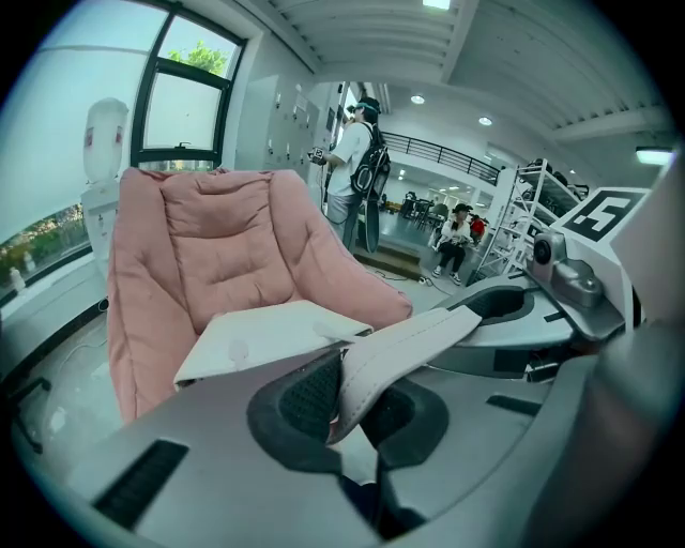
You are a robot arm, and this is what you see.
Locate a chair and estimate the distance from the camera (centimetres).
=> (310, 241), 56cm
What depth would a depth sensor at the camera report for the backpack in centimetres? Roughly is fine.
=> 108cm
Looking at this photo, what's the depth of pixel (453, 280) in centimetres? Roughly is fine.
=> 202cm
